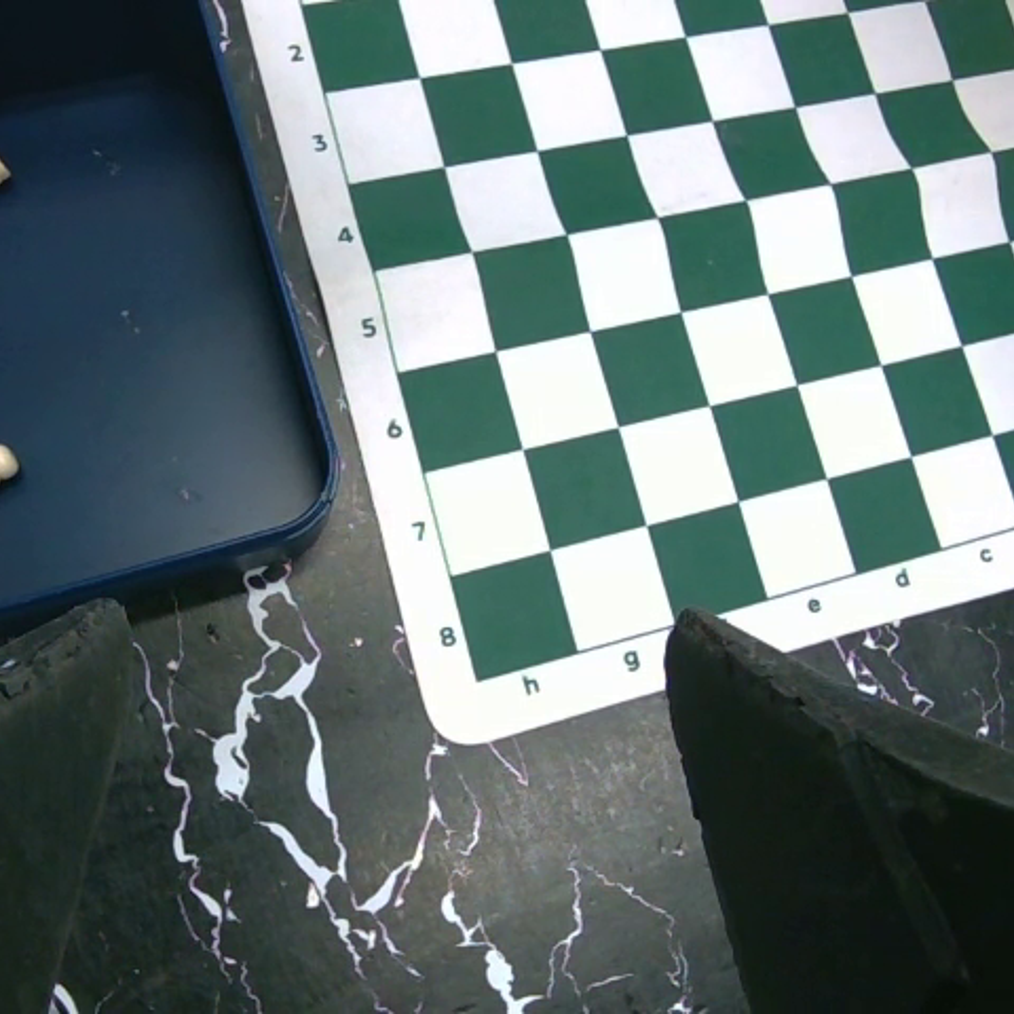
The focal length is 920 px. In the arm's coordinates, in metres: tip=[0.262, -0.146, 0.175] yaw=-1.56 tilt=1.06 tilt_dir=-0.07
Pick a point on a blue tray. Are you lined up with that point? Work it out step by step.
Blue tray: pixel (87, 301)
Going straight down, the gripper lands at: (333, 653)
Offset right in the image ~ -0.087 m
Offset up in the image ~ 0.119 m
Image right, in the arm's axes = (cos(yaw), sin(yaw)) = (cos(-1.56), sin(-1.56)) = (0.011, -1.000)
Image up, in the arm's axes = (-sin(yaw), cos(yaw)) = (1.000, 0.011)
Move = offset right * image right + offset up * image up = -0.087 * (0.011, -1.000) + 0.119 * (1.000, 0.011) = (0.118, 0.088) m
Goal = tip + move = (0.262, -0.146) + (0.118, 0.088) = (0.380, -0.058) m
Length of the move = sqrt(0.118**2 + 0.088**2) = 0.147 m
Lined up (within 0.02 m)? 0.147 >= 0.02, so no
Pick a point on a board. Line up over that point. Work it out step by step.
Board: pixel (765, 379)
Going straight down, the gripper lands at: (333, 653)
Offset right in the image ~ 0.160 m
Offset up in the image ~ 0.103 m
Image right, in the arm's axes = (cos(yaw), sin(yaw)) = (cos(-1.56), sin(-1.56)) = (0.011, -1.000)
Image up, in the arm's axes = (-sin(yaw), cos(yaw)) = (1.000, 0.011)
Move = offset right * image right + offset up * image up = 0.160 * (0.011, -1.000) + 0.103 * (1.000, 0.011) = (0.105, -0.159) m
Goal = tip + move = (0.262, -0.146) + (0.105, -0.159) = (0.367, -0.305) m
Length of the move = sqrt(0.105**2 + (-0.159)**2) = 0.191 m
Lined up to begin with (within 0.02 m)? 0.191 >= 0.02, so no
